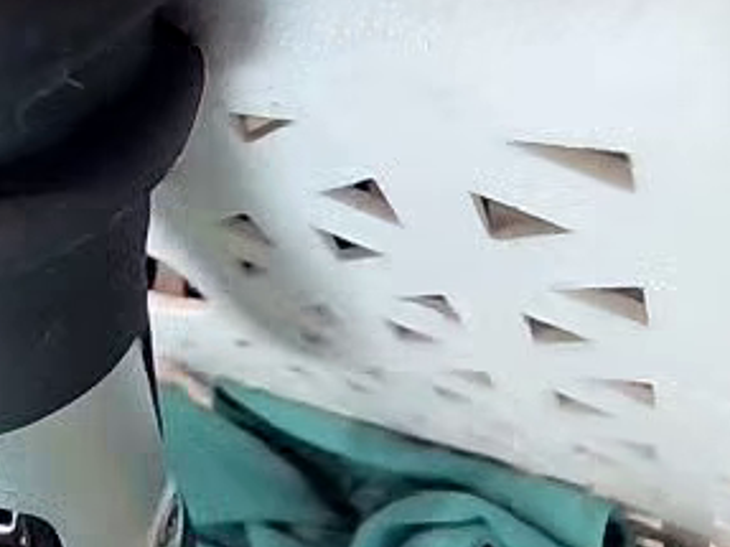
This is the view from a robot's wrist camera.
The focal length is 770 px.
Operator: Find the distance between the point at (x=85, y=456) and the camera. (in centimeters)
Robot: 8.1
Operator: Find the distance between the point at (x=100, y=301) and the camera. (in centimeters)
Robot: 6.9
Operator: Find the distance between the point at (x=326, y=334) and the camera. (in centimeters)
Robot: 13.5
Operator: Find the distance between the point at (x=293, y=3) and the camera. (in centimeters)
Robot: 6.2
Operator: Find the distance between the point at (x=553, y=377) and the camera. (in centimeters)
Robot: 11.3
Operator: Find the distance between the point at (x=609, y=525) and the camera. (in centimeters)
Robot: 16.9
